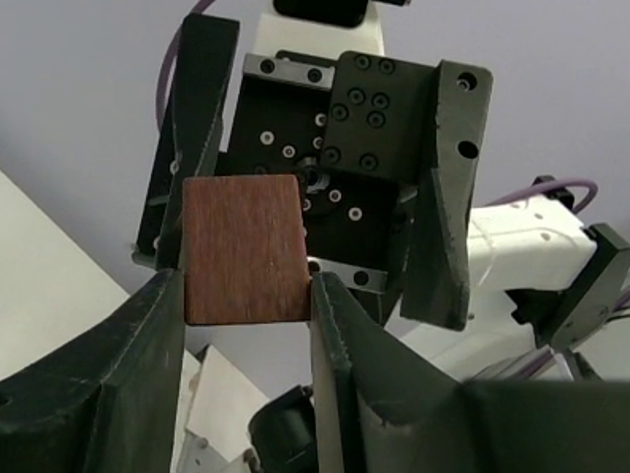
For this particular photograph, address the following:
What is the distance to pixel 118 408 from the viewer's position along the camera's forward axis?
0.090 metres

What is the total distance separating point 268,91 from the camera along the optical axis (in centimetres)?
27.7

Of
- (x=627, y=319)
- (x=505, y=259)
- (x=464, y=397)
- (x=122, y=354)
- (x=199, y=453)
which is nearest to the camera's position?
(x=464, y=397)

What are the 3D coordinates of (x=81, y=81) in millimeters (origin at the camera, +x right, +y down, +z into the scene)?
(-293, -194, 750)

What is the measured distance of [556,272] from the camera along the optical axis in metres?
0.503

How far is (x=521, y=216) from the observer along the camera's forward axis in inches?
19.75

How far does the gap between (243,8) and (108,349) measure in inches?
27.58

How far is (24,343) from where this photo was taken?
0.579 m

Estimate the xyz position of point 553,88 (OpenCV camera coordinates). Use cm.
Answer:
(29.1, -18.3, 77.0)

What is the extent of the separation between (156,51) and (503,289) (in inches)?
19.72

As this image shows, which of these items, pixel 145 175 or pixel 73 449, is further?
pixel 145 175

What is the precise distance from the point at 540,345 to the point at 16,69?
67.2 centimetres

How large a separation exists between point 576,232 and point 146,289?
44.3cm

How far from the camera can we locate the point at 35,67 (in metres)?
0.742

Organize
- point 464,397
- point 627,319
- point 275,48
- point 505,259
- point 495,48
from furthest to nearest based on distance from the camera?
1. point 627,319
2. point 495,48
3. point 505,259
4. point 275,48
5. point 464,397

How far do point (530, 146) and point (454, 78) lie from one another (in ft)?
1.893

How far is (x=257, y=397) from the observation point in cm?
89.2

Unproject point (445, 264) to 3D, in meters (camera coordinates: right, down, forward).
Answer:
(0.041, 0.009, 0.200)

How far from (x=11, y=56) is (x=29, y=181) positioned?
0.527 feet

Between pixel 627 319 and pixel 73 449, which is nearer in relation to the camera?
pixel 73 449

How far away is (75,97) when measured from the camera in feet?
2.480

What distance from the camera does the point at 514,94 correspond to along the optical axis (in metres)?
0.771

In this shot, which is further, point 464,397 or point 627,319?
point 627,319
